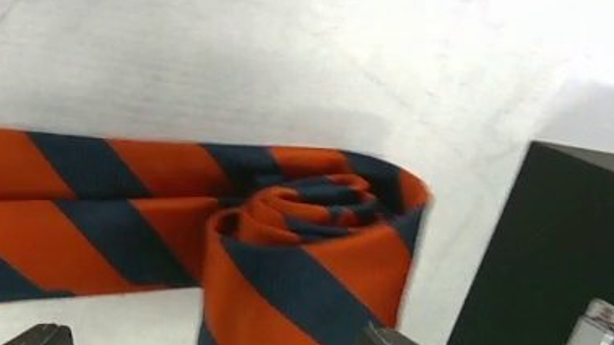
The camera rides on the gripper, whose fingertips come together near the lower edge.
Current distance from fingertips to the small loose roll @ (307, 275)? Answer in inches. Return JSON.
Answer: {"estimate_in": 2}
